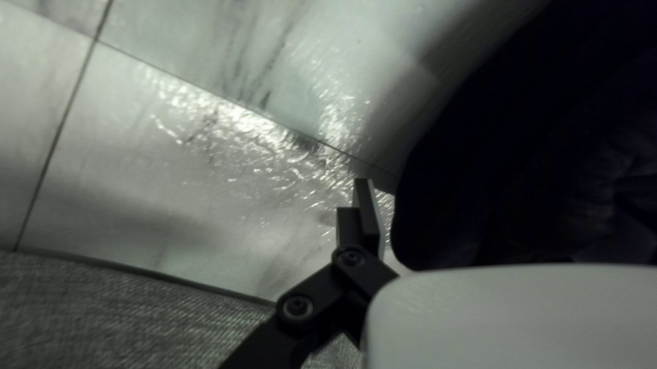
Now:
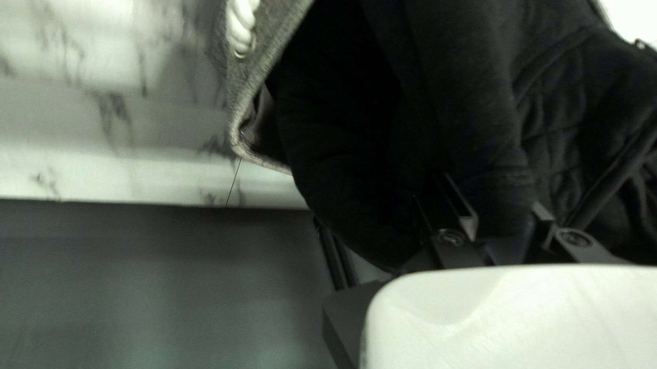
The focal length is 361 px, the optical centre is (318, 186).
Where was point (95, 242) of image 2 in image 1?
out of view
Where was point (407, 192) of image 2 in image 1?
moved
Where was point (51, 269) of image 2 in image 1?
out of view
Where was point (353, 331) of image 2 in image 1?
on the gripper
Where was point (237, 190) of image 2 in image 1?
out of view
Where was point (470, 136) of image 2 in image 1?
moved
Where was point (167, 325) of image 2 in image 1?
out of view
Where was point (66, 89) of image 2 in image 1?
out of view
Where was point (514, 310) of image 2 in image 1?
on the gripper
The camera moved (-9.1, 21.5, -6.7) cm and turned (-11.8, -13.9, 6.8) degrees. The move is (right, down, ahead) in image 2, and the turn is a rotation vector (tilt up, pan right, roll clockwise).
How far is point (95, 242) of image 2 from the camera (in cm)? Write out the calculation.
Match in image 1: out of view, so can't triangulate
Estimated depth ≈ 40.0 cm
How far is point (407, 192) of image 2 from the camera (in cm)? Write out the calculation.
Match in image 1: it moved, so can't triangulate
Estimated depth ≈ 16.1 cm
